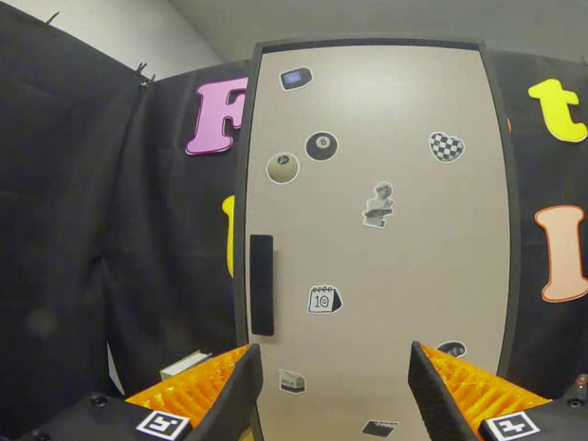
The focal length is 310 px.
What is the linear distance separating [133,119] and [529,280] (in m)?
1.524

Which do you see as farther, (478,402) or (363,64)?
(363,64)

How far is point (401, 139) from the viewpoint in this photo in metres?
0.382

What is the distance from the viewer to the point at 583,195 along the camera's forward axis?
609mm

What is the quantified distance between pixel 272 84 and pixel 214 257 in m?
0.614

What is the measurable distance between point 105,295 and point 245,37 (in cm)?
236.3

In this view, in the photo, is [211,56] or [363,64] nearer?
[363,64]

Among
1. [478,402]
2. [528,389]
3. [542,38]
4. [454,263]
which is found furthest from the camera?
[542,38]

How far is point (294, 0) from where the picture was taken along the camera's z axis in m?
1.663

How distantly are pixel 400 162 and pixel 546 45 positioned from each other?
2.419 m

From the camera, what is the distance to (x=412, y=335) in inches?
13.93

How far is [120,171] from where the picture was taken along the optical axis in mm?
1025

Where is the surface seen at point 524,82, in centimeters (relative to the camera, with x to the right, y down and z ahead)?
(73.6, -54.2, 72.1)

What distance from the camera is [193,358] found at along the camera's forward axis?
0.589 metres

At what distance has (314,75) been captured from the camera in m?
0.429

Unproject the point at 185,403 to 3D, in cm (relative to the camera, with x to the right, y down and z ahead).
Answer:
(-4.3, 7.4, 8.9)

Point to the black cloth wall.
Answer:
(42, 252)

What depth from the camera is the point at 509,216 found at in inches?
13.11
